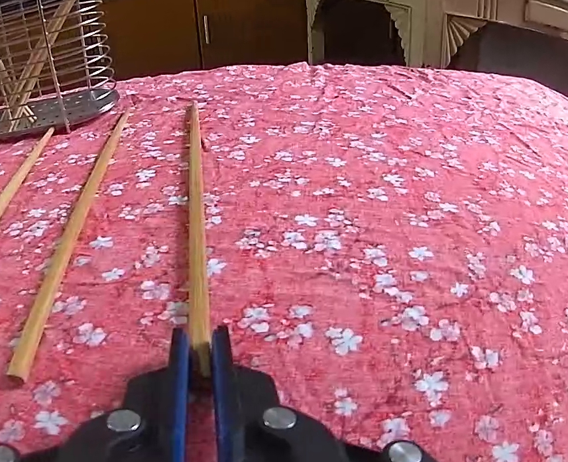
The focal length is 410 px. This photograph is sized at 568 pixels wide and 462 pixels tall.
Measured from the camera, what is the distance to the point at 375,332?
141 mm

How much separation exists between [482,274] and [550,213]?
0.306 ft

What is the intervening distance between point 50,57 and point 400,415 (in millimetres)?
327

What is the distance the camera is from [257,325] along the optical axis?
0.461 ft

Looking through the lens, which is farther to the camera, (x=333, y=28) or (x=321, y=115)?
(x=333, y=28)

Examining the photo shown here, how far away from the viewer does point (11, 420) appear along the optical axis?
9.7cm

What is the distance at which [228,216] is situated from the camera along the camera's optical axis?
0.195 meters

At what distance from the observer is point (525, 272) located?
0.554 ft

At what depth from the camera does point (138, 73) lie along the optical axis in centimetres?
133.0

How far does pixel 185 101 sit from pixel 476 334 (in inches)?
11.99

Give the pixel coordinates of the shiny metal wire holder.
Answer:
(32,68)

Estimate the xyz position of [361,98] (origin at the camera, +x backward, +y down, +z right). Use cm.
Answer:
(-36.5, -12.3, 7.6)

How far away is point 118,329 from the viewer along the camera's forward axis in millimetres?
134

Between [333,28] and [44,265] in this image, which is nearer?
[44,265]

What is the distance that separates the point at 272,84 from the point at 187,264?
0.920 ft

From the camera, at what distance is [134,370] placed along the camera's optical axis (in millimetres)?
120

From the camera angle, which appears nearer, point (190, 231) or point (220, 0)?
point (190, 231)

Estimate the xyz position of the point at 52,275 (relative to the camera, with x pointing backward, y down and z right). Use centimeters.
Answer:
(-14.8, 1.8, -9.5)
